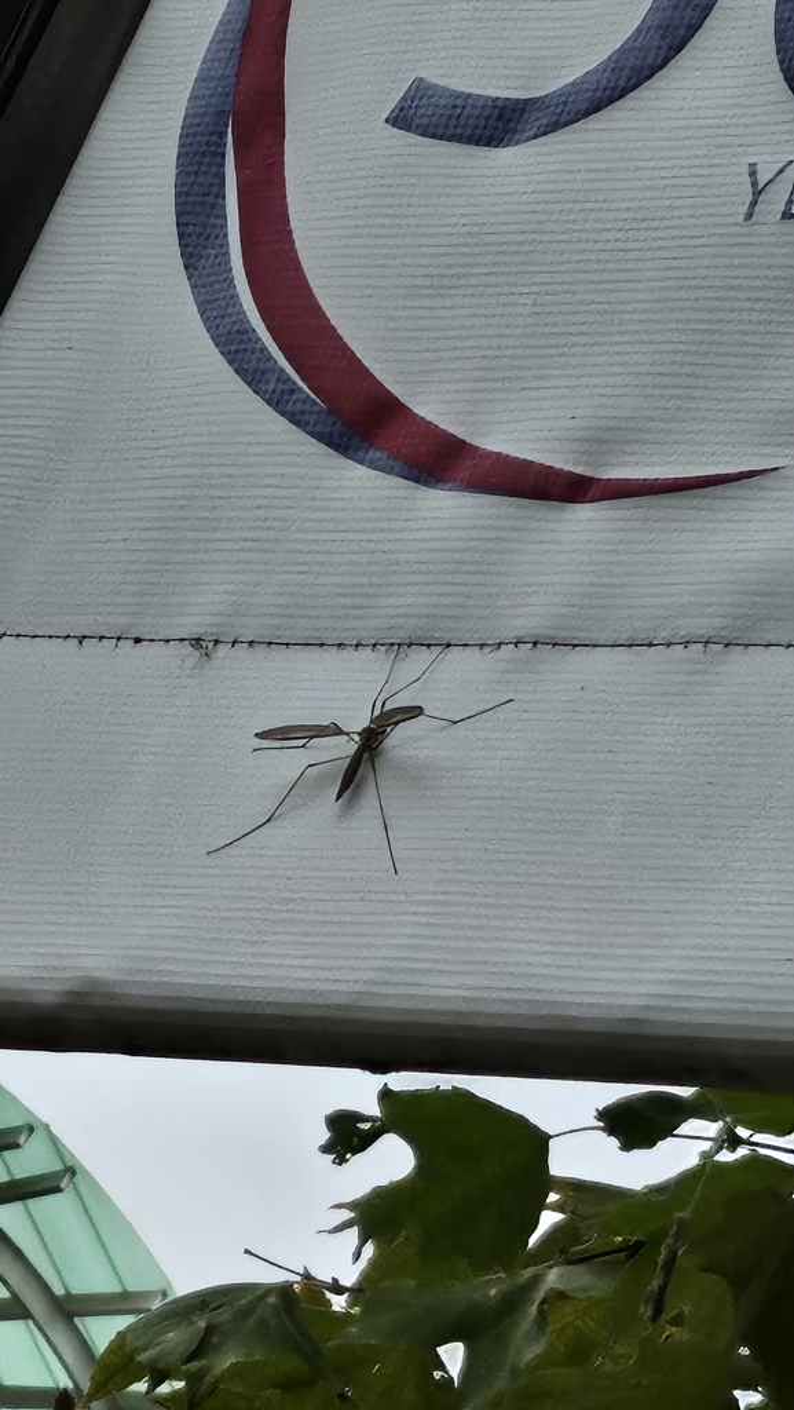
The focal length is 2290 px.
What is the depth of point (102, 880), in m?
0.98
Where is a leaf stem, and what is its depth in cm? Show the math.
Position in the image: (304, 1275)
Edge pixels: (242, 1250), (359, 1290)
Apparent size = √((359 - 242)² + (1290 - 1250)²) = 124 px
Physical size ≈ 5.0 cm
Distance = focal length × physical size / apparent size = 2290 × 5.0 / 124 = 92.3 cm
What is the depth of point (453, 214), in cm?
106.4
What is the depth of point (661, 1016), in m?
0.88
